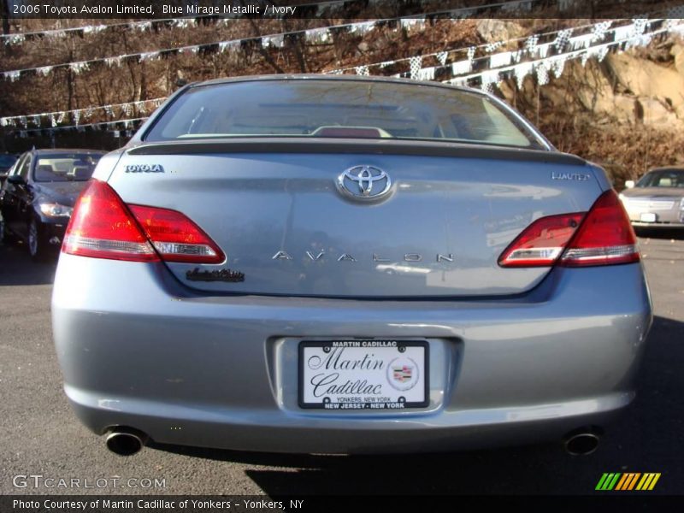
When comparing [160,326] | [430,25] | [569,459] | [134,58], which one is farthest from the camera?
[430,25]

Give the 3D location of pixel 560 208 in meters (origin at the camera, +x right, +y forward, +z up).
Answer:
(0.65, 1.99, 0.14)

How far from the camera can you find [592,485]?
2.47 meters

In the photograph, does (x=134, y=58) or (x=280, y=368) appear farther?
(x=134, y=58)

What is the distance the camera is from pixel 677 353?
4074mm

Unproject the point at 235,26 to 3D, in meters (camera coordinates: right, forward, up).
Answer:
(-3.91, 24.48, 8.47)

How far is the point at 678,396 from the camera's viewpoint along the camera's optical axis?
335cm

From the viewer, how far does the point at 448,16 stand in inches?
674

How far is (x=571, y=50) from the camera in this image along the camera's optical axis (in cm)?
1722

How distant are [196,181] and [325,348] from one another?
2.00 feet

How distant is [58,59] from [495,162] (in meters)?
29.9

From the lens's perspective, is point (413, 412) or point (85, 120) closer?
point (413, 412)

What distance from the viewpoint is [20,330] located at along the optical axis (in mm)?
4609

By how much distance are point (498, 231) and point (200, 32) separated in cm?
2228

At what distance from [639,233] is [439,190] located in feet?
37.6

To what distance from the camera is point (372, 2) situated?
17203mm

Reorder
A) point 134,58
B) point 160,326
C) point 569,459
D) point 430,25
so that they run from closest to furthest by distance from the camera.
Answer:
point 160,326
point 569,459
point 134,58
point 430,25

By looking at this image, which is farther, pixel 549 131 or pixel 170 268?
pixel 549 131

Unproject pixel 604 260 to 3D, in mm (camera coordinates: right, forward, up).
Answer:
(788, 2002, -12)

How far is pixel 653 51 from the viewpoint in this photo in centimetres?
2556

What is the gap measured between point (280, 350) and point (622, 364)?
1.01 m

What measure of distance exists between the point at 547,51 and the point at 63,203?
13.5 m

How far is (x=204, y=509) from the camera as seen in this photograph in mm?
2271
